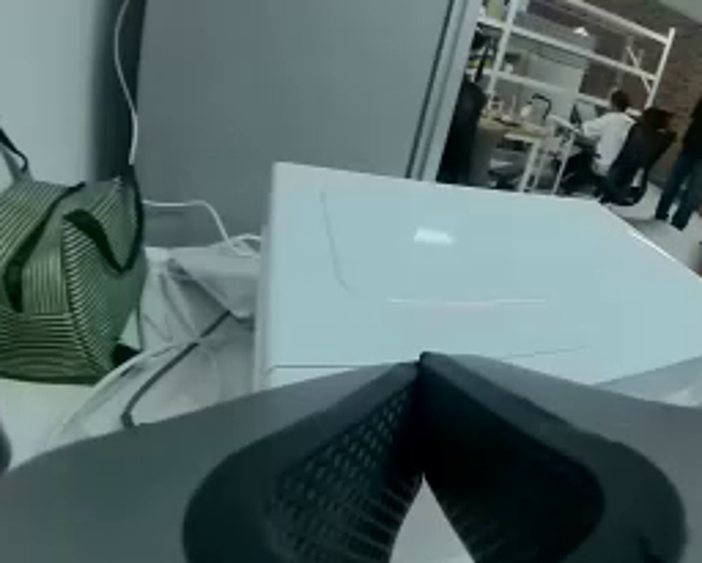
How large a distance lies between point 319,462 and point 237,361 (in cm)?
46.4

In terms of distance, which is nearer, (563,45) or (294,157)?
(294,157)

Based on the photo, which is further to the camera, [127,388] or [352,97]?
[352,97]

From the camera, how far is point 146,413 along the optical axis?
0.441 meters

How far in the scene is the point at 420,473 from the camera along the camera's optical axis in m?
0.123

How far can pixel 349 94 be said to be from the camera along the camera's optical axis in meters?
0.653

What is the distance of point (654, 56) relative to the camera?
298.2cm

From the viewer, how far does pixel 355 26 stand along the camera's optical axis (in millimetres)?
588

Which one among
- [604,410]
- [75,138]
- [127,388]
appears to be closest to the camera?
[604,410]

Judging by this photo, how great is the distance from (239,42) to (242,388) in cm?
48.8

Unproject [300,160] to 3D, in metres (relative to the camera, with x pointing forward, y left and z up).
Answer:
(0.699, 0.091, 0.203)

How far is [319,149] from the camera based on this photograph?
27.42 inches

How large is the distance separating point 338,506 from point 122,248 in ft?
1.418

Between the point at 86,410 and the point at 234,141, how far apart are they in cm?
44.0

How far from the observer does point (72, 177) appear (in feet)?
1.933

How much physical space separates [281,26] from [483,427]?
0.653 meters

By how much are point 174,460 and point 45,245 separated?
405 mm

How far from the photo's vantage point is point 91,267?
39.7 cm

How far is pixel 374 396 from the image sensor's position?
96 millimetres

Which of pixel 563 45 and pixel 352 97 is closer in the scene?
pixel 352 97

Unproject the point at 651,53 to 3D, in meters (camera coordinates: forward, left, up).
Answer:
(2.971, -2.980, 2.081)

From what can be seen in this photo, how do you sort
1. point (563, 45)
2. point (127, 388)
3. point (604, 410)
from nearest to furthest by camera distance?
point (604, 410) < point (127, 388) < point (563, 45)

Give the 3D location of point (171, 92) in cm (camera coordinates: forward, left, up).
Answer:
(58.8, 29.1, 27.5)
